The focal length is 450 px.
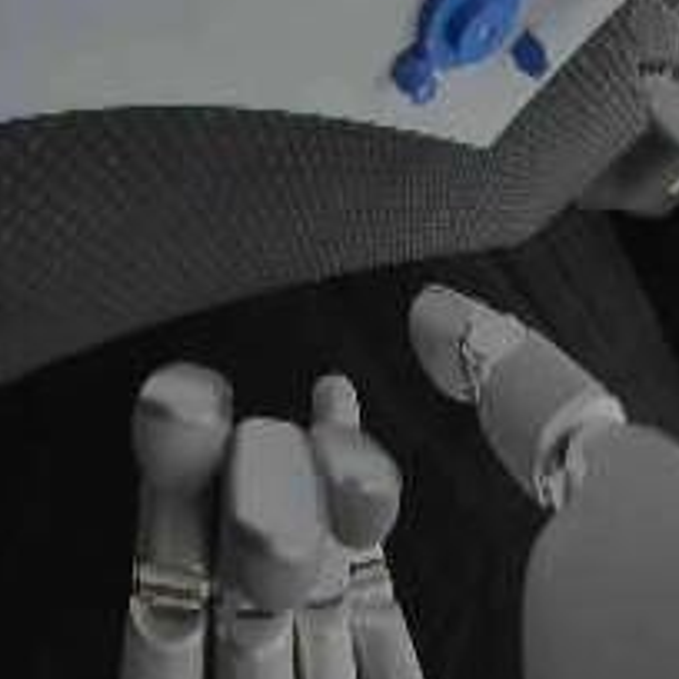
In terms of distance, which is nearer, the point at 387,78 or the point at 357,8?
the point at 357,8

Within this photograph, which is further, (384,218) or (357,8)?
(384,218)

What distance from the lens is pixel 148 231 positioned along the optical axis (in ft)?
0.770

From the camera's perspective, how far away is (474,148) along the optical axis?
37.9 cm

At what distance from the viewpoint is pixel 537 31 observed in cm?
26.9

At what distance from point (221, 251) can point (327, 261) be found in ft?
0.423

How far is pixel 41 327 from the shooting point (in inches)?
8.84

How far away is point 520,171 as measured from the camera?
479mm

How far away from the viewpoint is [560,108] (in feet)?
1.293

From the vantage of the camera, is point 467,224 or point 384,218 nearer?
point 384,218

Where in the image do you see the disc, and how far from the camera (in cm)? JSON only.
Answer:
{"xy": [464, 14], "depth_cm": 20.6}

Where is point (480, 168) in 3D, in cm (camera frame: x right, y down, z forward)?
(13.1, -13.9, 42.2)

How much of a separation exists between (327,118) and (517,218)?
1.493 feet

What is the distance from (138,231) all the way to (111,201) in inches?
1.08

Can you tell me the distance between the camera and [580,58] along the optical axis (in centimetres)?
32.5

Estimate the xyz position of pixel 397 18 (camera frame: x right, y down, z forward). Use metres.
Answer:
(0.023, -0.130, 0.210)

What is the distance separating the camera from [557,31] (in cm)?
27.8

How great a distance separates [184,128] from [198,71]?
2.8 centimetres
